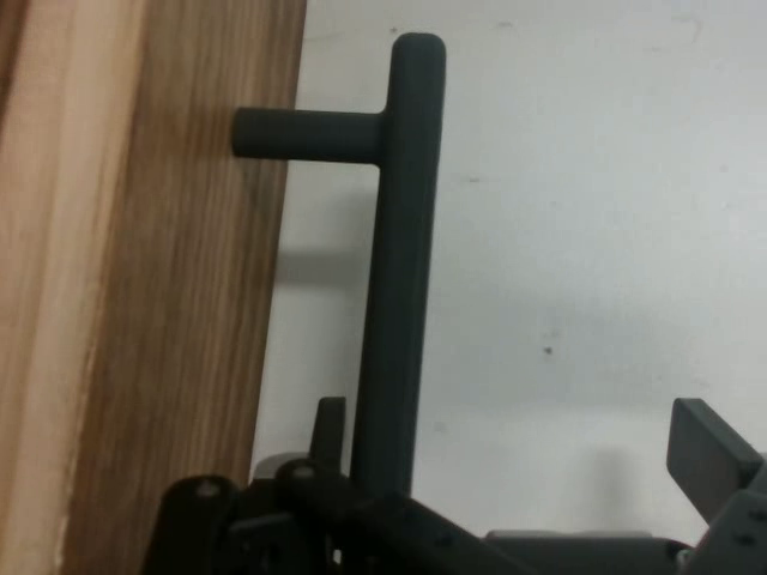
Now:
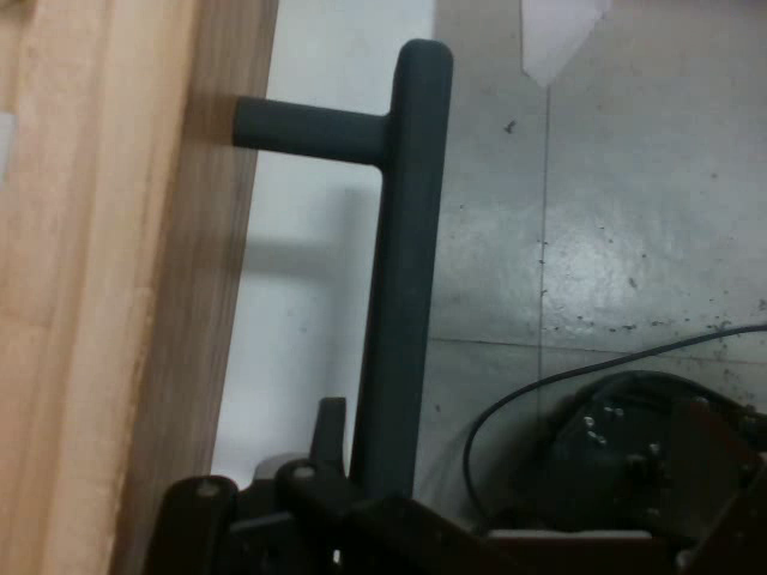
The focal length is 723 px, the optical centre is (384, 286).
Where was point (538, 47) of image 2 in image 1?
out of view
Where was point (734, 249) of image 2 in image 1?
out of view
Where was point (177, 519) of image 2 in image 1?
on the gripper
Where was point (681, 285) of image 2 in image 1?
out of view
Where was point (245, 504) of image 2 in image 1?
on the gripper
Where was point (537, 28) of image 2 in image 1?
out of view
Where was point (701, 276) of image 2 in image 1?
out of view
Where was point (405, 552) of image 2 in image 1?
on the gripper
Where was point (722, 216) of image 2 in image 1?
out of view
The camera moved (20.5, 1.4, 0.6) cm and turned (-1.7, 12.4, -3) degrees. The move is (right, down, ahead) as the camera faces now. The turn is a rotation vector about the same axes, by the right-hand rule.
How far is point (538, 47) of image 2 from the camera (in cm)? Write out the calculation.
Match in image 1: out of view, so can't triangulate
Depth ≈ 29.1 cm
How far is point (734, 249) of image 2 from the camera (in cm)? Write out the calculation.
Match in image 1: out of view, so can't triangulate
Depth ≈ 28.5 cm
